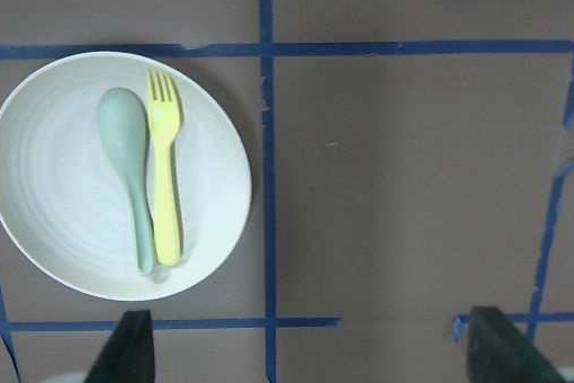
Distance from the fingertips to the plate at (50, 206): 331 mm.
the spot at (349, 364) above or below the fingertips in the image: Below.
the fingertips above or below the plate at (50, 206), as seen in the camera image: Below.
